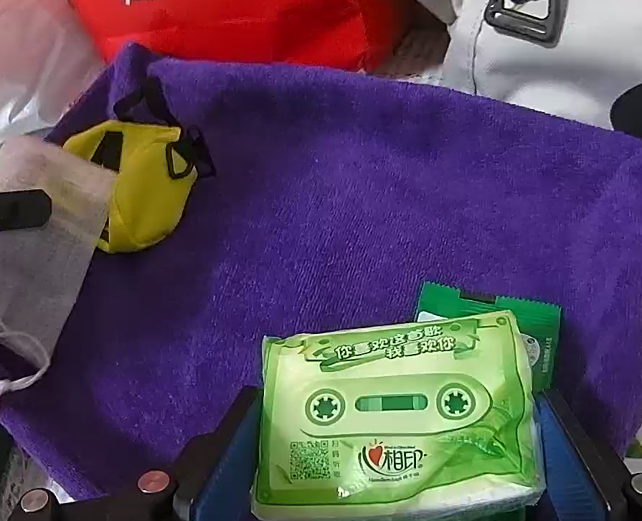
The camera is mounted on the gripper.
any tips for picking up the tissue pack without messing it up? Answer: grip the sides gently, it's soft
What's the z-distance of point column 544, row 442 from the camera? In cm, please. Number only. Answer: 8.9
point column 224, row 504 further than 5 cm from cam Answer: Yep.
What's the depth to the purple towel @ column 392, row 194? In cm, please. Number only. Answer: 19.5
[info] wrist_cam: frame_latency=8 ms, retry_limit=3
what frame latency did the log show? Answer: 8 ms
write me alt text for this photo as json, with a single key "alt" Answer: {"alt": "a gripper at a green tissue pack with a cassette design, on a purple towel with a small yellow bag nearby"}
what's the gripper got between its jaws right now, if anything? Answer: a green tissue pack
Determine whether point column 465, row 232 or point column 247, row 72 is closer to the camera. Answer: point column 465, row 232
